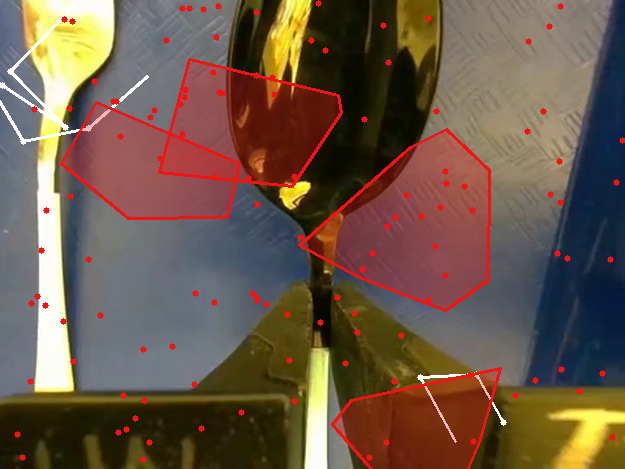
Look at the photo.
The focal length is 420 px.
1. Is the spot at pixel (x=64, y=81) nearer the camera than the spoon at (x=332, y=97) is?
no
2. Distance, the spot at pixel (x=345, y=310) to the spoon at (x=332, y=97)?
roughly 0.046 m
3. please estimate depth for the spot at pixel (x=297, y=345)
roughly 0.070 m
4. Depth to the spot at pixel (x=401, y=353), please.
roughly 0.068 m
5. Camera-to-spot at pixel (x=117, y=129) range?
roughly 0.119 m
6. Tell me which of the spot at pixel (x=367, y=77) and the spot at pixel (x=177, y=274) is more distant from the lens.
the spot at pixel (x=177, y=274)
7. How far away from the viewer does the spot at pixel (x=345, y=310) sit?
roughly 0.085 m
